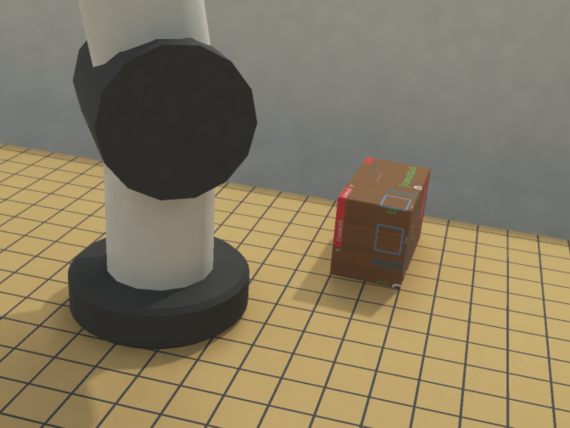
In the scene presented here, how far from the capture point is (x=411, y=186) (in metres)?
0.675

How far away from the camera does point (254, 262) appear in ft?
2.237

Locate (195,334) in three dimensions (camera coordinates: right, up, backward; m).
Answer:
(-0.066, -0.089, -0.550)

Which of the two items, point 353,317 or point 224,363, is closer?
point 224,363

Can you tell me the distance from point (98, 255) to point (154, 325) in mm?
99

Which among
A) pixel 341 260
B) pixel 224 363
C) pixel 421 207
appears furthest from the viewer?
pixel 421 207

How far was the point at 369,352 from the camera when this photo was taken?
561mm

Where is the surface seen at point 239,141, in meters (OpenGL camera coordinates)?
(-0.031, 0.050, -0.512)

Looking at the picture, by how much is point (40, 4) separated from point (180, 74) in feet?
2.057

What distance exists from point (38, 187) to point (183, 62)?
1.292 ft

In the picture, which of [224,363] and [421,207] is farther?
[421,207]

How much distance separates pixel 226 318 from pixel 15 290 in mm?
182

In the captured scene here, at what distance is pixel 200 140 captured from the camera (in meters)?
0.501

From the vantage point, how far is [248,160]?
40.07 inches

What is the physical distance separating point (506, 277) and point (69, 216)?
0.433 metres

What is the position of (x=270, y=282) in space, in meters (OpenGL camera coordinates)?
(-0.013, -0.060, -0.651)

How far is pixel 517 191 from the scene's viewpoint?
3.052ft

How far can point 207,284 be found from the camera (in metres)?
0.571

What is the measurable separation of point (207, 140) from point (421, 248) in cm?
30.8

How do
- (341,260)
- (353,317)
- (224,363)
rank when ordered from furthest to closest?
(341,260)
(353,317)
(224,363)

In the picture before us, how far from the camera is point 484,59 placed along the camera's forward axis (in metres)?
0.880

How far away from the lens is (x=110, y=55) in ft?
1.604

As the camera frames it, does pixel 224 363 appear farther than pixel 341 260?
No
